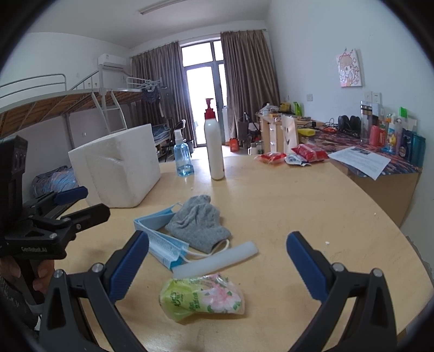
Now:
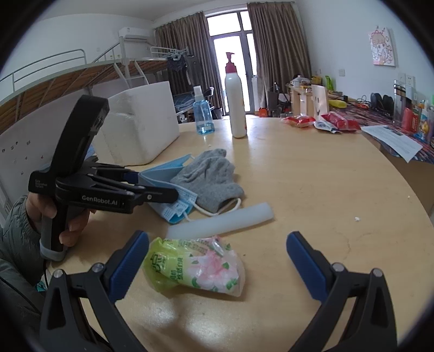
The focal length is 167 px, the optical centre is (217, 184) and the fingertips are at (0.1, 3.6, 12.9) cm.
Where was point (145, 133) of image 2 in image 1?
[133, 178]
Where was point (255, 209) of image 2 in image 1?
[242, 247]
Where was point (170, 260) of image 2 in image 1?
[187, 295]
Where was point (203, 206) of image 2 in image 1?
[198, 248]
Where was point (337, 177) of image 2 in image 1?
[308, 209]
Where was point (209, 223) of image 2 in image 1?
[206, 262]
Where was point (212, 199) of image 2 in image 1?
[206, 242]
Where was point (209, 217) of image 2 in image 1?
[205, 257]
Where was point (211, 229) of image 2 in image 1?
[209, 267]
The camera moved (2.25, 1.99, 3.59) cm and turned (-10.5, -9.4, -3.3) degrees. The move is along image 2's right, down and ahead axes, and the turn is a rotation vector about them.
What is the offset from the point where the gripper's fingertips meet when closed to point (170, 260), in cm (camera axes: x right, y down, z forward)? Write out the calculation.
Same point in image 1: (187, 295)
Lens distortion: noticeable, but triangulation still works here
With the camera's turn undone = (187, 295) rotated by (10.5, 9.4, 3.3) degrees = (211, 253)
Disparity in x = 211 - 170 = 41 px
Pixels from centre = 211 - 217 = -6 px
Depth = (focal length × move right - pixels from centre × move ahead) / disparity = (167 × 2.25 - (-6) × 3.59) / 41 = (375.75 - (-21.54)) / 41 = 397.29 / 41 = 9.7 cm
Right of the camera ≈ -3.0 cm
Down from the camera ≈ 5.0 cm
From the fingertips = (right, down, depth) - fingertips = (-3.0, 5.0, 9.7) - (0.1, 3.6, 12.9) = (-3.1, 1.4, -3.2) cm
Between the fingers? maybe
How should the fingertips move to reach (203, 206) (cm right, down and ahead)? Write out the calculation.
Same point in image 1: (198, 248)
Lens distortion: small
With the camera's turn undone = (198, 248) rotated by (10.5, 9.4, 3.3) degrees = (223, 214)
Disparity in x = 223 - 203 = 20 px
Pixels from centre = 223 - 217 = 6 px
Depth = (focal length × move right - pixels from centre × move ahead) / disparity = (167 × 2.25 - 6 × 3.59) / 20 = (375.75 - 21.54) / 20 = 354.21 / 20 = 17.7 cm
Right of the camera = (x - centre x) × depth / focal length = (203 - 217) × 17.7 / 167 = -1.5 cm
Down from the camera = (y - centre y) × depth / focal length = (206 - 184) × 17.7 / 167 = 2.3 cm
From the fingertips = (right, down, depth) - fingertips = (-1.5, 2.3, 17.7) - (0.1, 3.6, 12.9) = (-1.6, -1.3, 4.8) cm
Between the fingers? no
